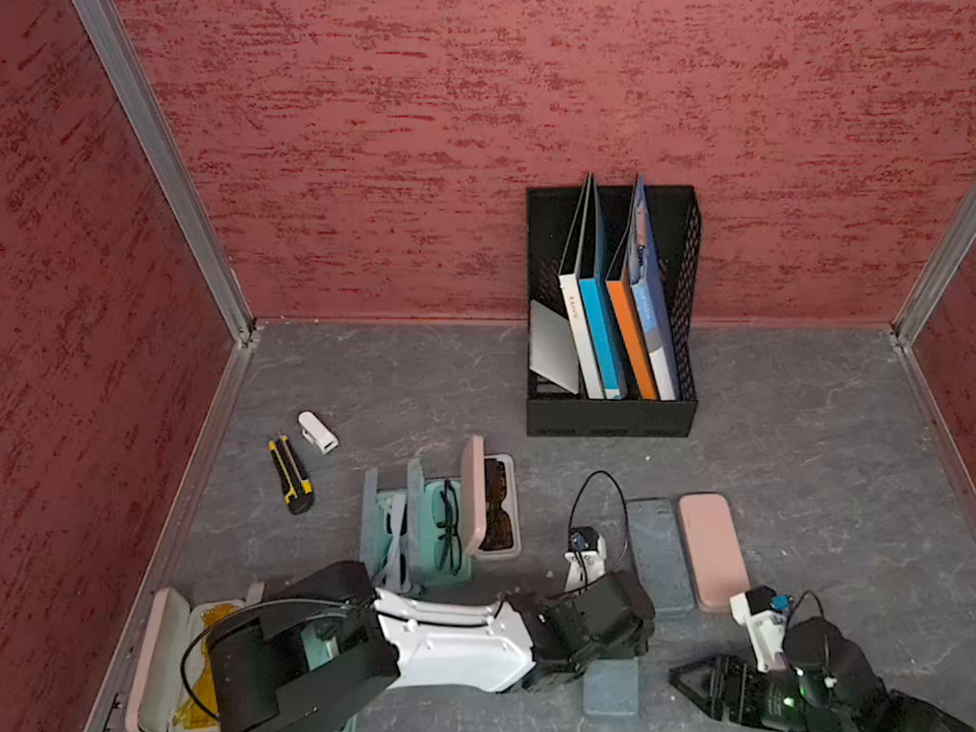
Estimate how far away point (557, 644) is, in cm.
64.5
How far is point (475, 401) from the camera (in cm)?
112.8
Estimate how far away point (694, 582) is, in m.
0.910
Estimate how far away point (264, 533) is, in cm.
97.5
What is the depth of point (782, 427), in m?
1.100
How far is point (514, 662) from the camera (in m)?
0.596
